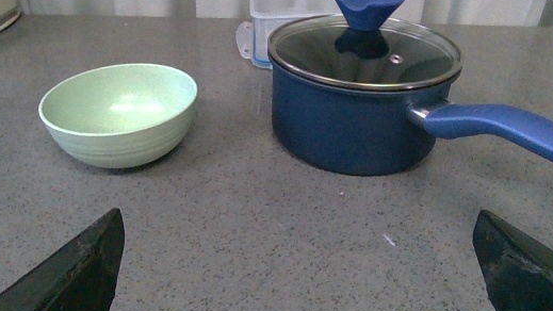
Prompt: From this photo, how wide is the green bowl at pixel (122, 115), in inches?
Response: 4.9

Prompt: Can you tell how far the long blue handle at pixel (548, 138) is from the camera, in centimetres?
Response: 24.7

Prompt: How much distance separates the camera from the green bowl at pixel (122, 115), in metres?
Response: 0.433

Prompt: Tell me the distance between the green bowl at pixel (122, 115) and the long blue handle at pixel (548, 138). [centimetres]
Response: 36.1

